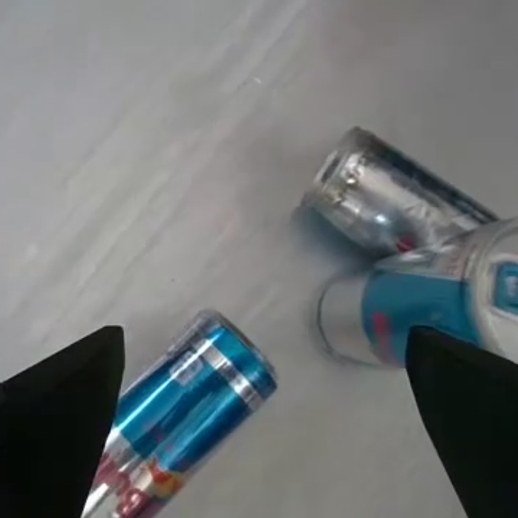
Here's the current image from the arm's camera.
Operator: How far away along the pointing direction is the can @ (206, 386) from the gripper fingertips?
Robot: around 68 millimetres
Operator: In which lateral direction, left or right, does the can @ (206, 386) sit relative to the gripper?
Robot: left
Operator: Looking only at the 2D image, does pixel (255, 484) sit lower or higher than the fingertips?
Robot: lower
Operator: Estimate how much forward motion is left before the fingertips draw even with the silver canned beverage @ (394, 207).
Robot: around 122 millimetres
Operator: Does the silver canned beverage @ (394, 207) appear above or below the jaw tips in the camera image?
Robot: above
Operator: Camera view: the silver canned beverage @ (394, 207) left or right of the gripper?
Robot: right
